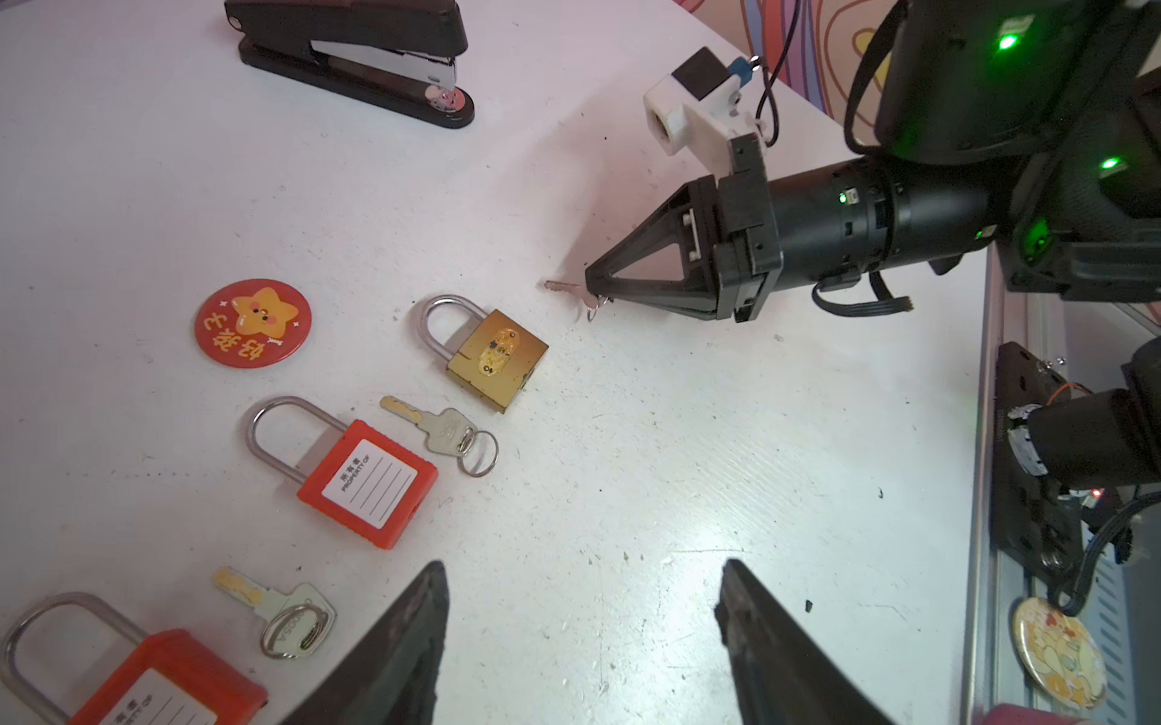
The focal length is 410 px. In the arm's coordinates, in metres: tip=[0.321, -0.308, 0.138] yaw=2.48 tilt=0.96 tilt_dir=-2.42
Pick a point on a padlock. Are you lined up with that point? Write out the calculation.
Padlock: pixel (502, 351)
Going straight down, the gripper lands at: (512, 584)
Offset right in the picture ≈ -0.016 m
Offset up in the picture ≈ 0.110 m
Picture right, in the arm's axes = (cos(yaw), sin(yaw)) = (cos(2.48), sin(2.48)) = (-0.789, 0.614)
Picture up, in the arm's axes = (-sin(yaw), cos(yaw)) = (-0.614, -0.789)
Move = offset right * picture right + offset up * picture up = -0.016 * (-0.789, 0.614) + 0.110 * (-0.614, -0.789) = (-0.055, -0.097) m
New position = tip + move = (0.321, -0.308) + (-0.055, -0.097) = (0.266, -0.405) m
Length of the move = sqrt((-0.055)^2 + (-0.097)^2) = 0.112 m
Lined up (within 0.02 m)? 0.112 >= 0.02, so no
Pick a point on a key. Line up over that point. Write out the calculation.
Key: pixel (292, 635)
Going straight down, the gripper lands at: (512, 584)
Offset right in the picture ≈ -0.092 m
Offset up in the picture ≈ -0.017 m
Picture right, in the arm's axes = (cos(yaw), sin(yaw)) = (cos(2.48), sin(2.48)) = (-0.789, 0.614)
Picture up, in the arm's axes = (-sin(yaw), cos(yaw)) = (-0.614, -0.789)
Move = offset right * picture right + offset up * picture up = -0.092 * (-0.789, 0.614) + (-0.017) * (-0.614, -0.789) = (0.083, -0.043) m
New position = tip + move = (0.321, -0.308) + (0.083, -0.043) = (0.404, -0.351) m
Length of the move = sqrt(0.083^2 + (-0.043)^2) = 0.093 m
Already lined up (within 0.02 m)? 0.093 >= 0.02, so no
